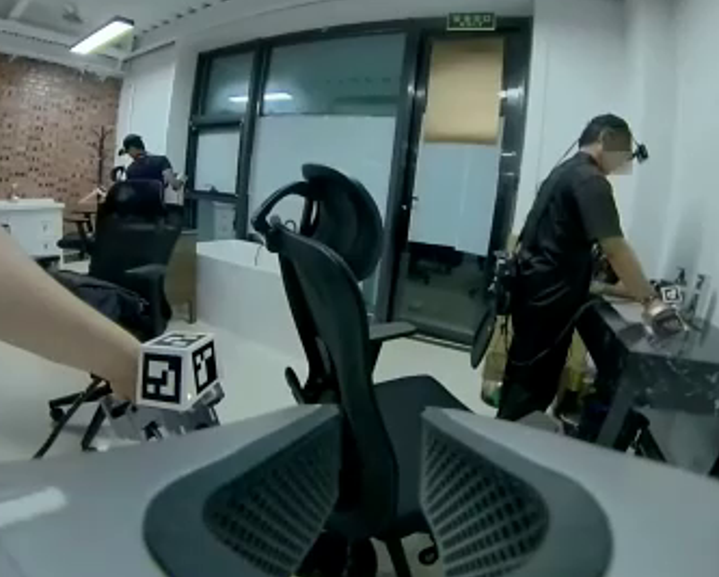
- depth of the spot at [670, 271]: 118 centimetres.
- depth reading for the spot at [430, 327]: 275 centimetres.
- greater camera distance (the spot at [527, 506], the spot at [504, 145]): The spot at [504, 145].
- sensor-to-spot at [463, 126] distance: 220 centimetres.
